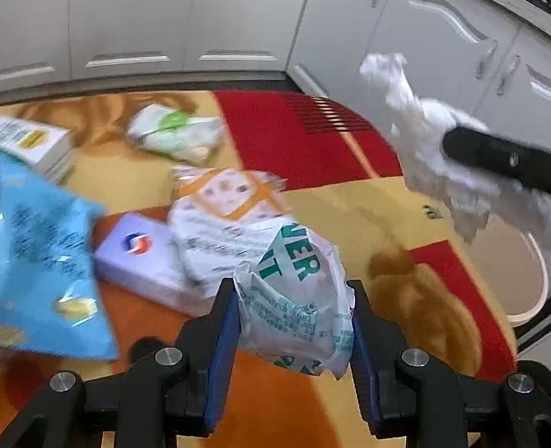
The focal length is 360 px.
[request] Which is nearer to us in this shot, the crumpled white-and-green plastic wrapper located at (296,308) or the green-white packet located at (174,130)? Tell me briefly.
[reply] The crumpled white-and-green plastic wrapper is the nearer one.
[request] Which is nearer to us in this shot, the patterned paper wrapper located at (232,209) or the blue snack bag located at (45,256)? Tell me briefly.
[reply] The blue snack bag is the nearer one.
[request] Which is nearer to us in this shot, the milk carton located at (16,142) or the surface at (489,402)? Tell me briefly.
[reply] The surface at (489,402) is the nearer one.
